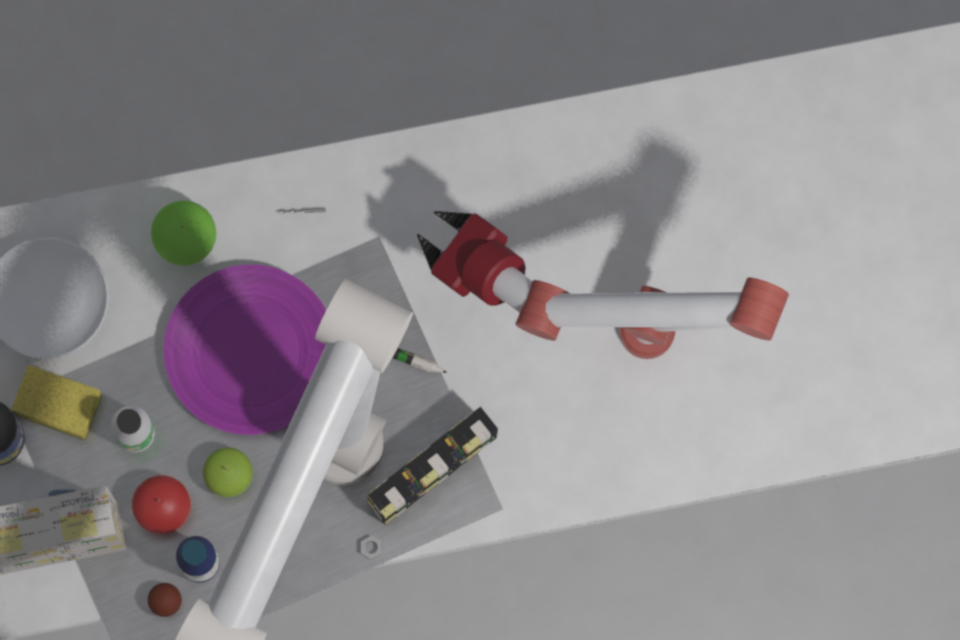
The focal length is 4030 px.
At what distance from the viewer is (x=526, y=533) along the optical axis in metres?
5.045

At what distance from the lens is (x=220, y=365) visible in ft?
16.622

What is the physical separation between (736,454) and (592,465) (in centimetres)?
18.2

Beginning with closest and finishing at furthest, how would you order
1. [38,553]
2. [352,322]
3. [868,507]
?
[352,322]
[38,553]
[868,507]

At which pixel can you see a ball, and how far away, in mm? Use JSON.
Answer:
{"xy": [164, 599], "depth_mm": 4980}

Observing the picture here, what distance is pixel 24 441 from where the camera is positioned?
5.051 meters

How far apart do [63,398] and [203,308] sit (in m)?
0.211

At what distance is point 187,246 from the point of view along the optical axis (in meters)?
5.025

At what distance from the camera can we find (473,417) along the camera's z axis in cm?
497.2

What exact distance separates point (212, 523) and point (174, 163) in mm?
963

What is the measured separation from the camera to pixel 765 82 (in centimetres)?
514.2

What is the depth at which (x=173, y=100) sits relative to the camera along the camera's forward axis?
19.291 feet

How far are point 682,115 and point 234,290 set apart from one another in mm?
613

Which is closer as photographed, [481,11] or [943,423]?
[943,423]

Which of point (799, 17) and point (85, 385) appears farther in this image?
point (799, 17)

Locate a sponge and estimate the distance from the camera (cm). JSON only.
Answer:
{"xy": [56, 402], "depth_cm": 502.0}

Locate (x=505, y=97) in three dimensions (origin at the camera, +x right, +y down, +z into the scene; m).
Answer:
(0.037, -0.325, 5.888)

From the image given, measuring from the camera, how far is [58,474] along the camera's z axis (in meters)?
5.045

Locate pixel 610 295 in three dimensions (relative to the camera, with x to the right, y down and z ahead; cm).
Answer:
(15.4, -2.9, 476.0)
